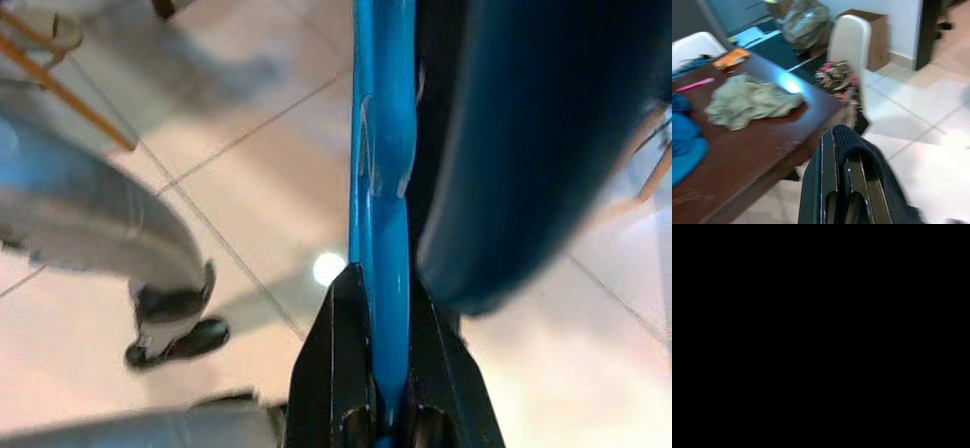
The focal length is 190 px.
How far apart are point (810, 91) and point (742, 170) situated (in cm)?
22.7

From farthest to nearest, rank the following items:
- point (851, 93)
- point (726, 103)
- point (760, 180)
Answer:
point (851, 93) → point (726, 103) → point (760, 180)

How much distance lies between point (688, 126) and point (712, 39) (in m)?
0.872

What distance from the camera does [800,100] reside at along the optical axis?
434 mm

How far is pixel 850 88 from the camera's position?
68.7cm

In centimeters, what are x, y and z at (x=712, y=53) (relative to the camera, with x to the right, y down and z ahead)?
(-66.2, -35.5, 115.6)

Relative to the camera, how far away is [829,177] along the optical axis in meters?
0.070

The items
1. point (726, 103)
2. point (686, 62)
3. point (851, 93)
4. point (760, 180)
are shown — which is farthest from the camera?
point (686, 62)

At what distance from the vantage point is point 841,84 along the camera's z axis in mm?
687

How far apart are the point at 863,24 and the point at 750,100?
0.423 meters

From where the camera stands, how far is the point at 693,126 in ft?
1.643

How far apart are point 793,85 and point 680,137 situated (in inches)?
11.69

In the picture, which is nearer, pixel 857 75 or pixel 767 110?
pixel 767 110

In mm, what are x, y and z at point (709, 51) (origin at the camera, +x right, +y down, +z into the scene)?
(-678, -364, 1151)

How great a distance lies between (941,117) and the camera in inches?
45.11

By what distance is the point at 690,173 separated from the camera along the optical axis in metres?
0.398

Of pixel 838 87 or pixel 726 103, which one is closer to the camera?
pixel 726 103

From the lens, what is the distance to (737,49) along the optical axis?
0.861 metres

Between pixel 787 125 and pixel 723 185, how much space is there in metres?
0.162

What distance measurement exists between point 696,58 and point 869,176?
4.367 feet

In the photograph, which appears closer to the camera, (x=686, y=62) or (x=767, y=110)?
(x=767, y=110)

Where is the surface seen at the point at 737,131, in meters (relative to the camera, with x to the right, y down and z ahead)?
(-0.196, 0.045, 0.448)

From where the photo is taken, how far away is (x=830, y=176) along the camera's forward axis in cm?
7.0
